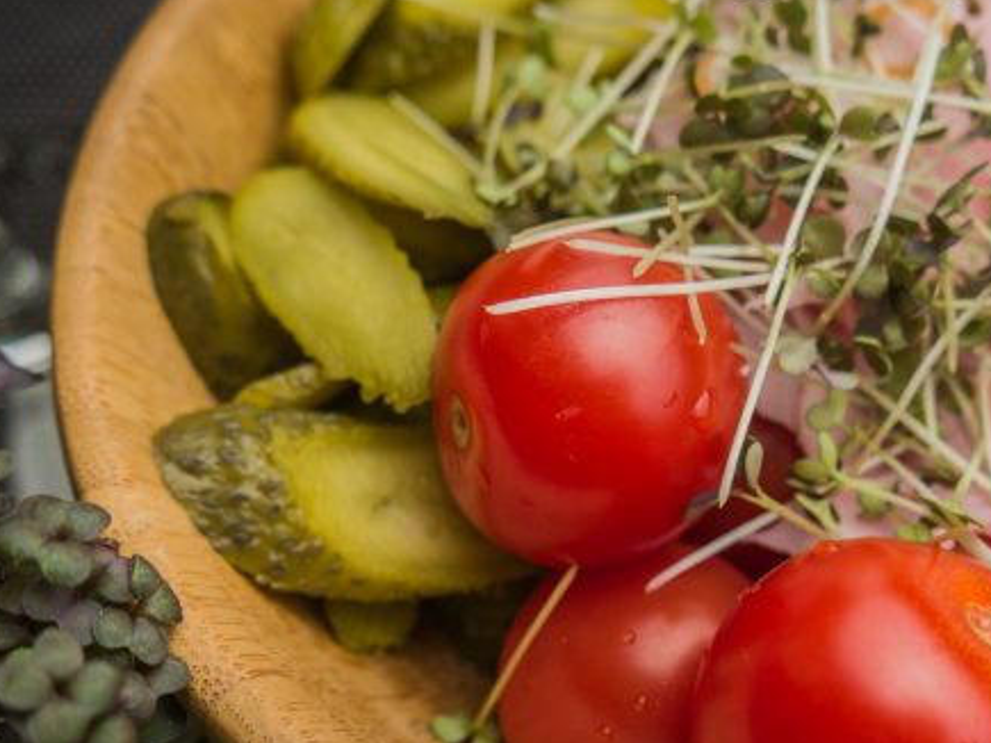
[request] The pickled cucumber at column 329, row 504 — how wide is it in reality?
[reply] approximately 0.016 m
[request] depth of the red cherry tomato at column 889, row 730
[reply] approximately 0.182 m
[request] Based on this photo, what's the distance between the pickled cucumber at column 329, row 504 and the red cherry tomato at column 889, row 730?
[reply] approximately 0.056 m
